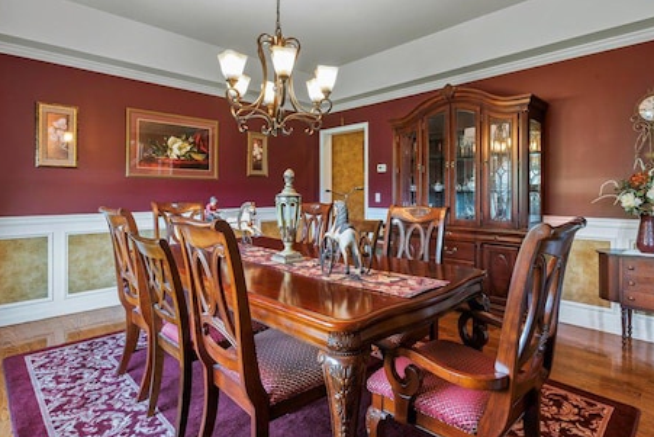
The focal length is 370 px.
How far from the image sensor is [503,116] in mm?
3126

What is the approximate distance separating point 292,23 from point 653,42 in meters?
3.03

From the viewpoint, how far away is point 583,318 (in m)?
3.14

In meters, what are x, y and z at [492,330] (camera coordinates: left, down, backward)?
(-1.36, 0.90, -3.08)

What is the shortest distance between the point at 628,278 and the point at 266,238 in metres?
2.68

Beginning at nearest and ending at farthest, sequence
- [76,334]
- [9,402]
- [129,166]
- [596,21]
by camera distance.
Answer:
[9,402]
[596,21]
[76,334]
[129,166]

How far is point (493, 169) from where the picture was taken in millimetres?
3242

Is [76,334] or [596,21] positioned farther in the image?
[76,334]

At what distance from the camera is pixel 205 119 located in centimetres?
442

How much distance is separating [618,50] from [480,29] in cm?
112

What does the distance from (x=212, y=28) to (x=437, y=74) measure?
2351mm

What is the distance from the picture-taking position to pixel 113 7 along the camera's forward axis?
3335 mm

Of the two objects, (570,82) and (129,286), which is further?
(570,82)

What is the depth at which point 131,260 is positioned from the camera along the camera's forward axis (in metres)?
1.98

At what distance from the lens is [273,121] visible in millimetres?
2445

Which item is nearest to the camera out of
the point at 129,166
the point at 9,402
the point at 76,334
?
the point at 9,402

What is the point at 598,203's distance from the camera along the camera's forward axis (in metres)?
3.02

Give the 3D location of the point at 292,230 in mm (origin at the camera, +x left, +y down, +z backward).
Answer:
(186, 55, -2069)

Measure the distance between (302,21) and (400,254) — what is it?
2.47m

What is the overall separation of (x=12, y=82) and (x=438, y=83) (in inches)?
159

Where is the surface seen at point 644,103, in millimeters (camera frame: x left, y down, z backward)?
(-2452, -889, -2717)

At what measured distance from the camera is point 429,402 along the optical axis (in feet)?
4.14
